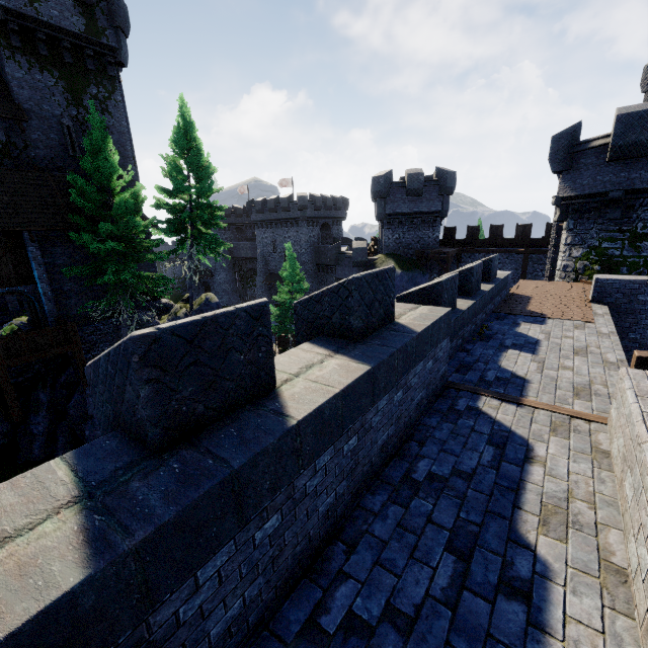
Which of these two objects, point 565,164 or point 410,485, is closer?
point 410,485

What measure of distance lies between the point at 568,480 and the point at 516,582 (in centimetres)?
188

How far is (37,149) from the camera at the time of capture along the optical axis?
63.6 ft

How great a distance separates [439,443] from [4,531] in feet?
16.2

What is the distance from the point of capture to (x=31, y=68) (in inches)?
736

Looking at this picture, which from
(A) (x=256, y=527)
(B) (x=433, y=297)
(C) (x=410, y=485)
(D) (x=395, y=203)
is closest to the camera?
(A) (x=256, y=527)

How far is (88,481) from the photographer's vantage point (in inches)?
90.0

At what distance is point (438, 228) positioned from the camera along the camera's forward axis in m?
28.8

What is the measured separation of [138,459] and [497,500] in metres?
4.07

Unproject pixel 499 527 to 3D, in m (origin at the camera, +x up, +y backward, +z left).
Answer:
(-2.30, -3.68, -1.99)

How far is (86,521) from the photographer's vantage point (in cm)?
196

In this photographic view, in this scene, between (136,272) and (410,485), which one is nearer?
(410,485)

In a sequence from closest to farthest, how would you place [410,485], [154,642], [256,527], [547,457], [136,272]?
[154,642], [256,527], [410,485], [547,457], [136,272]

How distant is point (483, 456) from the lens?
4.82 m

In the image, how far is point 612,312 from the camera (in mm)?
12734

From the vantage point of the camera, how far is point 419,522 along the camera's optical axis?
3.78 m

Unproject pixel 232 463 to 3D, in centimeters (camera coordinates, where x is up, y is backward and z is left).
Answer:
(-103, -240, 68)

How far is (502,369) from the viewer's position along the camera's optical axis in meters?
7.59

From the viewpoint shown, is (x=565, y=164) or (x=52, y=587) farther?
(x=565, y=164)

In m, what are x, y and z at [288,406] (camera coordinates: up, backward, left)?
(-0.80, -3.14, 0.35)

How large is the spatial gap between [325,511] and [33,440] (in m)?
21.1

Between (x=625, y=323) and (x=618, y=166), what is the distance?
25.4 ft

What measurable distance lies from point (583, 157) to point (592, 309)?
9.46 m
